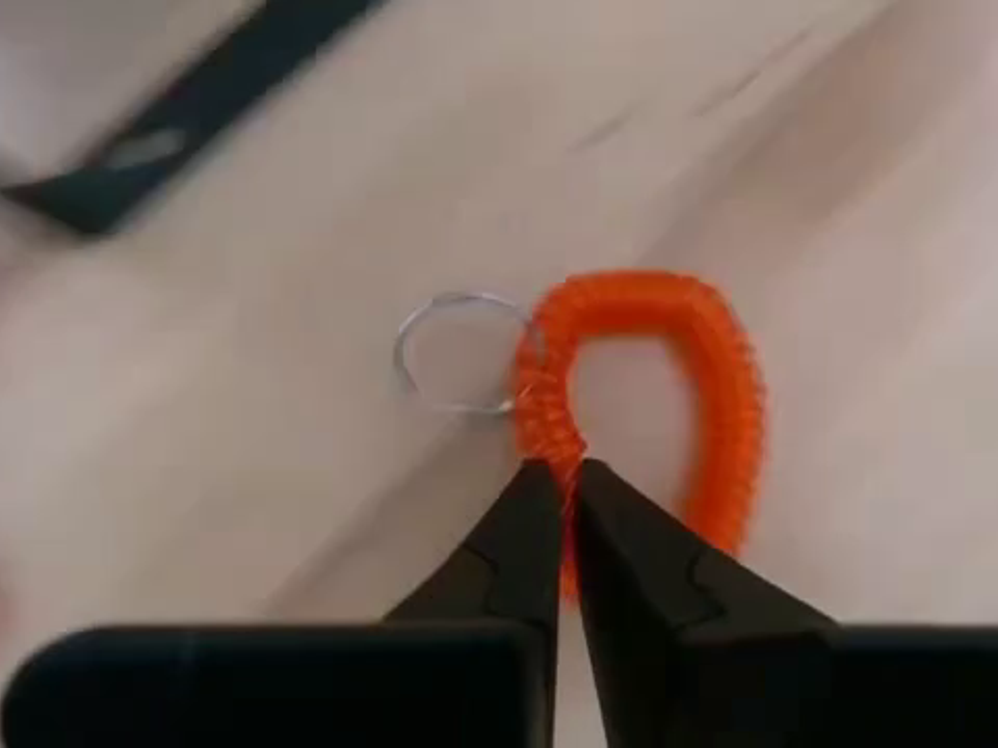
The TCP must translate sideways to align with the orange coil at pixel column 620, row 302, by 1.0 centimetres to the right.
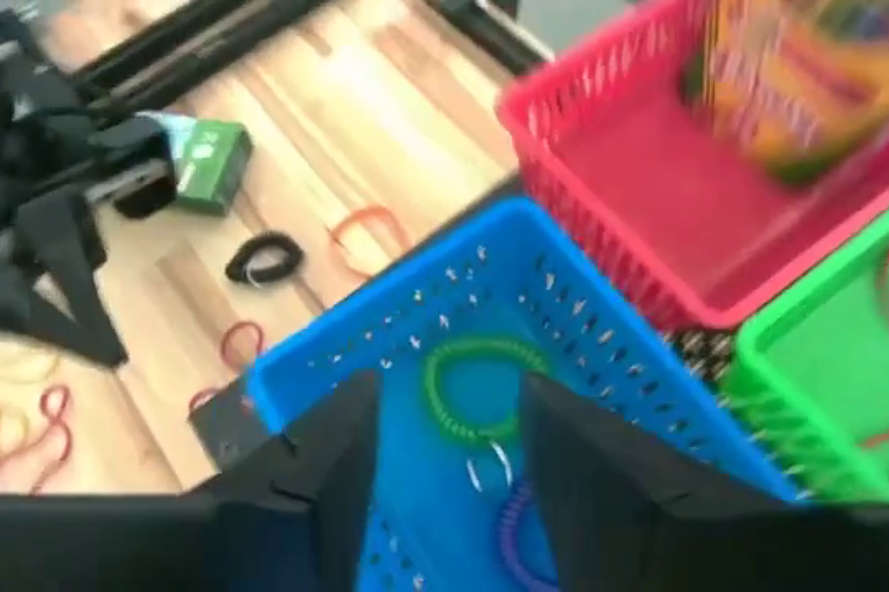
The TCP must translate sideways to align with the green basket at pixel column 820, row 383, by 14.8 centimetres to the right.
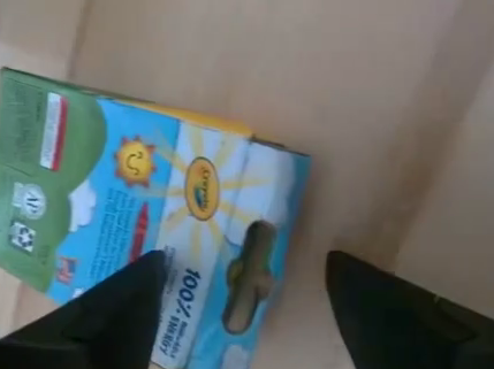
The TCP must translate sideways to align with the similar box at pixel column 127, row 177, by 3.5 centimetres to the left.
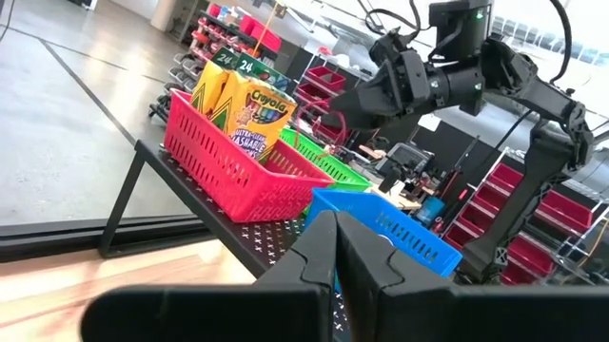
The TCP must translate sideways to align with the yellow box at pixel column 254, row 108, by 6.0 centimetres to the left.
